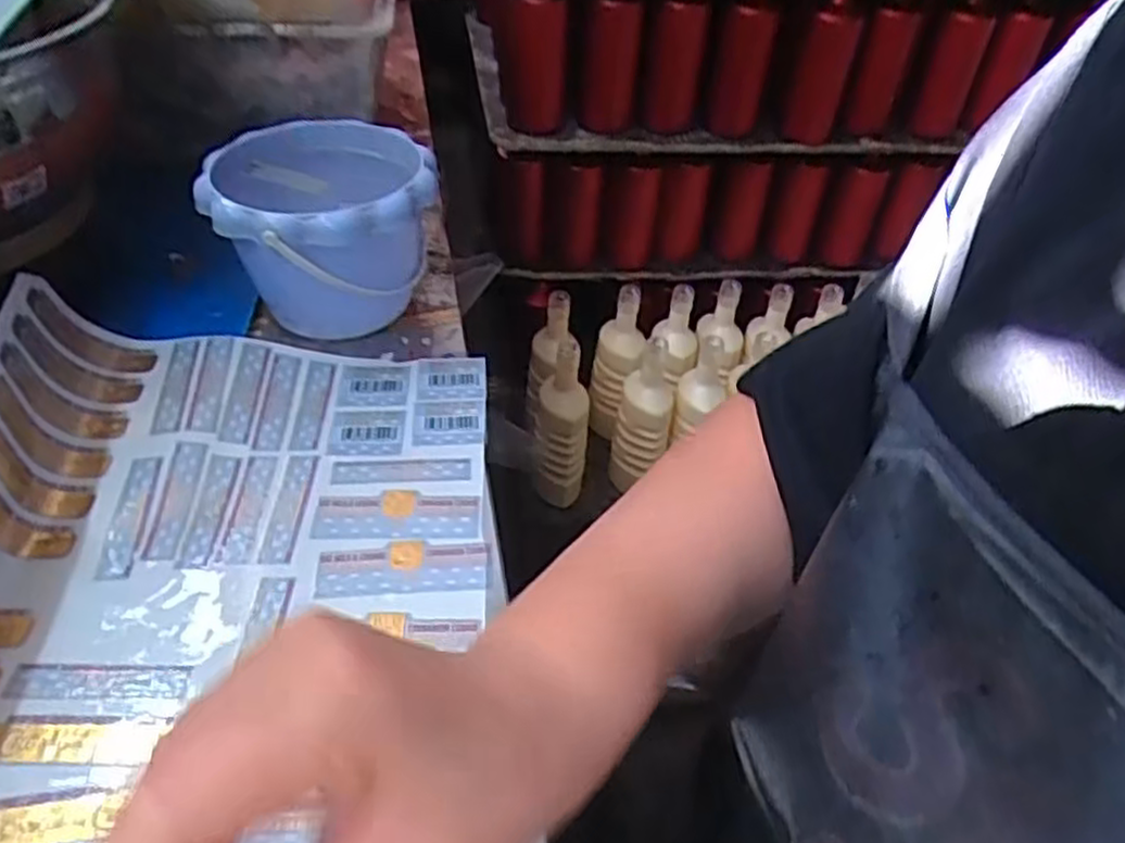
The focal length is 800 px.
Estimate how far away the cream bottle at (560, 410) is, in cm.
120.4
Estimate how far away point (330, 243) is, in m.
0.524
